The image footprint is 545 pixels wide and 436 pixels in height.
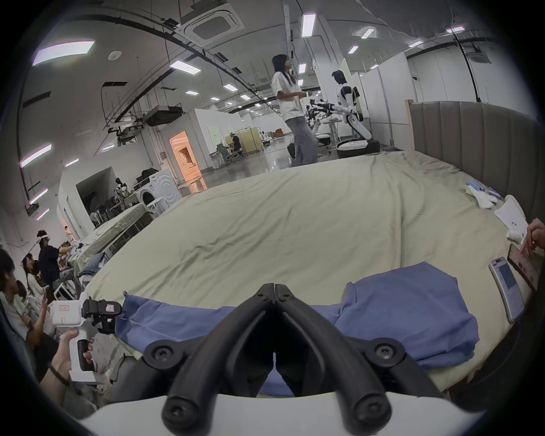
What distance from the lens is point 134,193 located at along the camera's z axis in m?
2.254

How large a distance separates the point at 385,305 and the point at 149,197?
318.3 cm

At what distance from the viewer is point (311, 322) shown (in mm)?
69

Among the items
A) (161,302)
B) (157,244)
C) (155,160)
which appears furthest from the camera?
(155,160)

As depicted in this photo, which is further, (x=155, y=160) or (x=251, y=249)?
(x=155, y=160)

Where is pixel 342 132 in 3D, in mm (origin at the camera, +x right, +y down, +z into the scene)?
(2334, -2839, 4586)

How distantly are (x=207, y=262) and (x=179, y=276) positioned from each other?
9.1 cm

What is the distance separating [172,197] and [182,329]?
2.977 m

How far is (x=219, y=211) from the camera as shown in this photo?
70.0 cm

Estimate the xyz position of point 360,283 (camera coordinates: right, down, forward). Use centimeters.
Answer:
(13.9, 10.3, 21.8)

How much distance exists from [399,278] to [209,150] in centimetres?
785.5

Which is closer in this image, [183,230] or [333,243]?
[333,243]

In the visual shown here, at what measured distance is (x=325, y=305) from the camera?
22.0 centimetres

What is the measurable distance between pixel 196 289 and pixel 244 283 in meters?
0.122

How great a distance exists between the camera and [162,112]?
4604mm

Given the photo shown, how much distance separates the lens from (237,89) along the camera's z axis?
612.0cm

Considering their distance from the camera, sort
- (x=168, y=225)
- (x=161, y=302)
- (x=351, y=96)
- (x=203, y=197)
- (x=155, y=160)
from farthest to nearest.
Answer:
1. (x=155, y=160)
2. (x=351, y=96)
3. (x=203, y=197)
4. (x=168, y=225)
5. (x=161, y=302)

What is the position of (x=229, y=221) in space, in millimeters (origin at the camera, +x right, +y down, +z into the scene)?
(-158, 13, 578)

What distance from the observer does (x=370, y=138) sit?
2078mm

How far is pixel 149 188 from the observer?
2.191 metres

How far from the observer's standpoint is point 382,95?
2133 mm

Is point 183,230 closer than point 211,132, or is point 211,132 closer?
point 183,230

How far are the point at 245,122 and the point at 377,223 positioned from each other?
28.816ft
